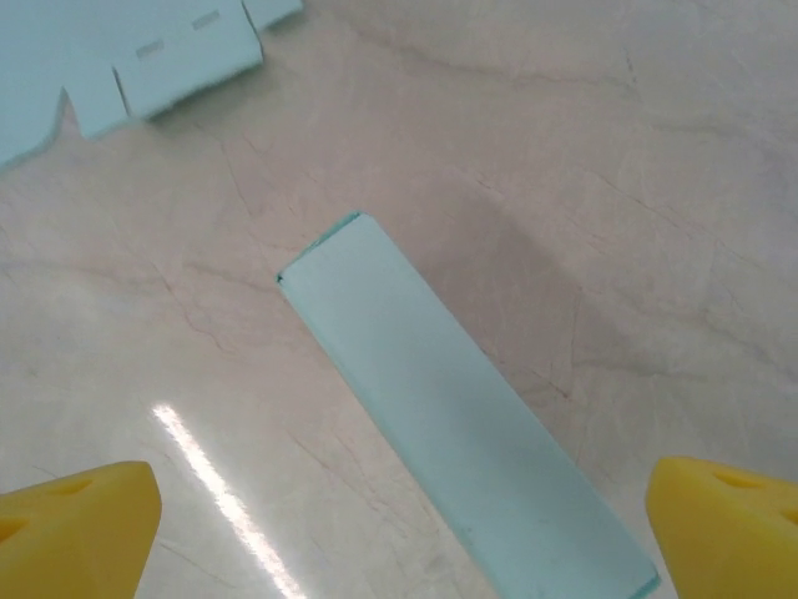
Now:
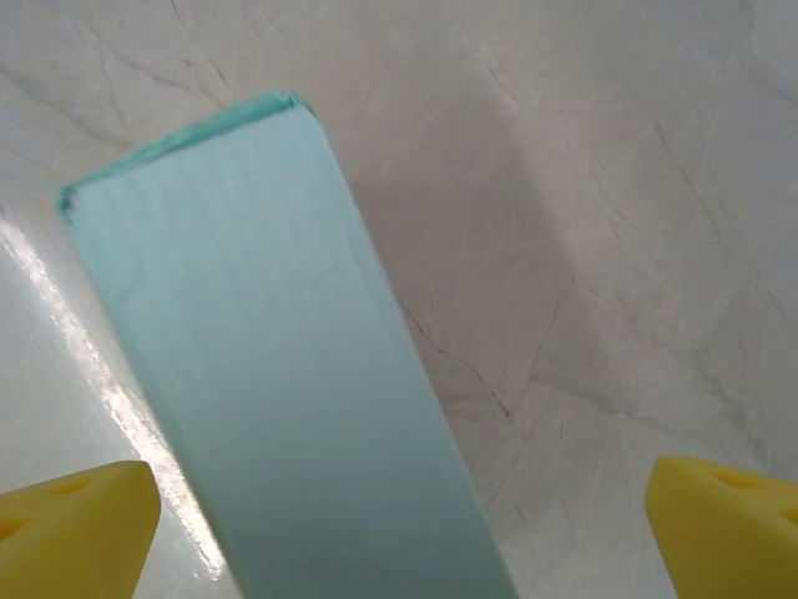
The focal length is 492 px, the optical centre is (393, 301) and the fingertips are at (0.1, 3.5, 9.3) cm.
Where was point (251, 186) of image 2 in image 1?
[350, 251]
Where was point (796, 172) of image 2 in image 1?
[719, 171]
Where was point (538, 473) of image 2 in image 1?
[606, 435]
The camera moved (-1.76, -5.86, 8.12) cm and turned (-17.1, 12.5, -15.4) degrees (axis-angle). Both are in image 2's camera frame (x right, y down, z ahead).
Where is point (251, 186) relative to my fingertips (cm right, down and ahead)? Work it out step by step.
Same point in image 1: (350, 251)
Lens distortion: small
With the camera's turn undone = (350, 251) rotated by (17.1, -12.5, 15.4) degrees = (268, 62)
Parallax in y = 62 - 186 = -124 px
Pixels from centre = 62 - 301 = -239 px
Depth = (focal length * move down - pixels from centre * move ahead) / parallax = (492 * (-5.86) - (-239) * 8.12) / (-124) = (-2883.12 - (-1940.68)) / (-124) = -942.44 / (-124) = 7.6 cm
Right of the camera = (x - centre x) * depth / focal length = (251 - 393) * 7.6 / 492 = -2.2 cm
Down from the camera = (y - centre y) * depth / focal length = (186 - 301) * 7.6 / 492 = -1.8 cm
Offset = (right, down, depth) - fingertips = (-2.2, -1.8, 7.6) - (0.1, 3.5, 9.3) = (-2.3, -5.3, -1.7) cm
Between the fingers? no
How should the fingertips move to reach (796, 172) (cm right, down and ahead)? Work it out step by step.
Same point in image 1: (719, 171)
Lens distortion: small
With the camera's turn undone = (719, 171) rotated by (17.1, -12.5, 15.4) degrees = (646, 105)
Parallax in x = 646 - 796 = -150 px
Pixels from centre = 646 - 393 = 253 px
Depth = (focal length * move right - pixels from centre * move ahead) / parallax = (492 * (-1.76) - 253 * 8.12) / (-150) = (-865.92 - 2054.36) / (-150) = -2920.28 / (-150) = 19.5 cm
Right of the camera ~ 16.2 cm
Down from the camera ~ -5.2 cm
Offset = (right, down, depth) - fingertips = (16.2, -5.2, 19.5) - (0.1, 3.5, 9.3) = (16.1, -8.7, 10.2) cm
Between the fingers? no
